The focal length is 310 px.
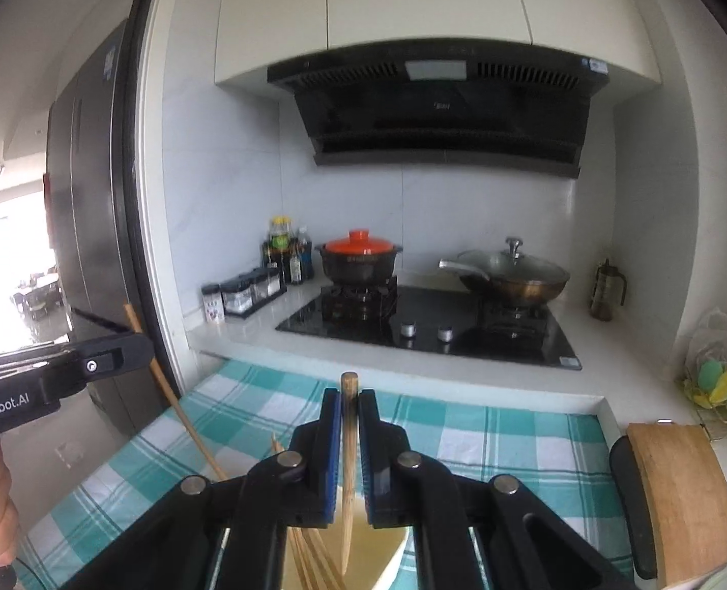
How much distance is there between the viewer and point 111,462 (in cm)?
36.6

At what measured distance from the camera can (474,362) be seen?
619mm

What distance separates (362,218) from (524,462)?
3.072 feet

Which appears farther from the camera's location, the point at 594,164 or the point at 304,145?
the point at 304,145

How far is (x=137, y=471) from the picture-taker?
36.5 cm

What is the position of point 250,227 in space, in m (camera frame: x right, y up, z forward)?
(-0.387, 0.238, 1.017)

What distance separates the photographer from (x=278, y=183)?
1143 mm

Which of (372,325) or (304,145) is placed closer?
(372,325)

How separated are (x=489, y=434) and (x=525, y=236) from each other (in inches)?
28.74

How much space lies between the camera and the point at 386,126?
0.856m

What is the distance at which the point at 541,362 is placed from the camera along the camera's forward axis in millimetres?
599

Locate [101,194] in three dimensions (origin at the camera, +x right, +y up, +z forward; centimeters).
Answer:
(-78.2, 32.4, 66.1)

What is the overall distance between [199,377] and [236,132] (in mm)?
789

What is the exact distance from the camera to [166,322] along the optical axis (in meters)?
0.701

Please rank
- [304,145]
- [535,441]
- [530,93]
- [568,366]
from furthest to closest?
[304,145]
[530,93]
[568,366]
[535,441]

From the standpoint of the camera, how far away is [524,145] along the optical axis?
77.7 cm

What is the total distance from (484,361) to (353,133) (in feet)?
2.502
